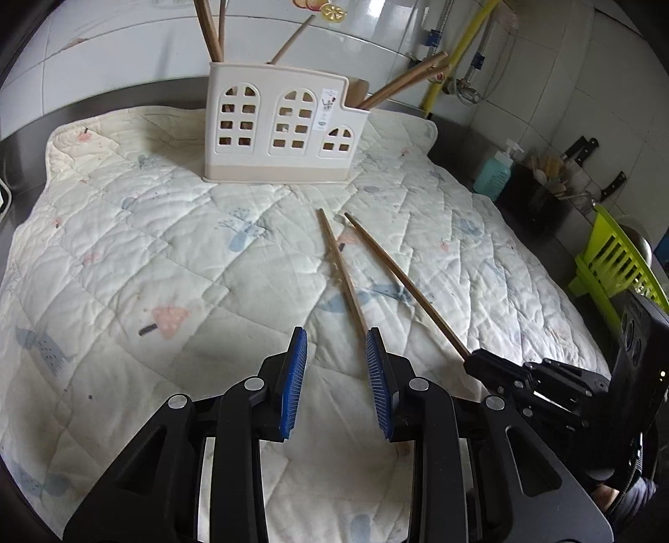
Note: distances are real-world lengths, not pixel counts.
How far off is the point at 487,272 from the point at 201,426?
0.33 m

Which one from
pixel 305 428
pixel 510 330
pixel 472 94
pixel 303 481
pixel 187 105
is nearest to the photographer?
pixel 303 481

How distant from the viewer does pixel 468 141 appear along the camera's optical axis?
1.939ft

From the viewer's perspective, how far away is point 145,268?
16.4cm

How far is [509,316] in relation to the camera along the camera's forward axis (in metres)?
0.24

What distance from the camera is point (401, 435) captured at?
0.07 m

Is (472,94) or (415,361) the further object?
(472,94)

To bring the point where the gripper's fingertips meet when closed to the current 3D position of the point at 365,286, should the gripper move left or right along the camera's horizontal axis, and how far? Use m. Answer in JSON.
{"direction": "right", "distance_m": 0.024}

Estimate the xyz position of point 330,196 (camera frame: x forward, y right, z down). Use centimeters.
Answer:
(30.4, -0.8, -9.0)

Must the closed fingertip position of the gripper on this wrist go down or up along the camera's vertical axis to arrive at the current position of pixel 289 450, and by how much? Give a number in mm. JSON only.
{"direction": "down", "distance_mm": 66}

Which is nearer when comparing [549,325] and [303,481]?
[303,481]

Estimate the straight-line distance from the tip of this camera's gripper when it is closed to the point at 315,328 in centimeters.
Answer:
5.0

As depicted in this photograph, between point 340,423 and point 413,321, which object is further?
point 413,321

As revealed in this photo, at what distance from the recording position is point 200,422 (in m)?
0.06

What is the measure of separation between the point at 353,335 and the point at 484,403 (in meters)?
0.12

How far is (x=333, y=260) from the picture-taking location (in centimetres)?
22.9

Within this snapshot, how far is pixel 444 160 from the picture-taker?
615mm

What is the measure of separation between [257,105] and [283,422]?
271 millimetres

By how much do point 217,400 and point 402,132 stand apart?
567 millimetres

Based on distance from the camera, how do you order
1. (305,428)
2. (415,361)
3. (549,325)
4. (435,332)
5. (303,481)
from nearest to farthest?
(303,481), (305,428), (415,361), (435,332), (549,325)

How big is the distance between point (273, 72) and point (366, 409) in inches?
11.74

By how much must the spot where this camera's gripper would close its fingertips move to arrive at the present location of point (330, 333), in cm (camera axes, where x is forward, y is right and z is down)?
(4.7, -0.4, 1.0)

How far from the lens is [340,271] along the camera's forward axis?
0.22m

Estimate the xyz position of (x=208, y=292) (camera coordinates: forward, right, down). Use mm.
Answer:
(170, -93, 16)

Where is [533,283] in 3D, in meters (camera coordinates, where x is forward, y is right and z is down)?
(0.308, 0.299, 0.020)

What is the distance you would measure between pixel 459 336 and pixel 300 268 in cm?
15.2

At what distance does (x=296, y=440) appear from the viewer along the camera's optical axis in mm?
122
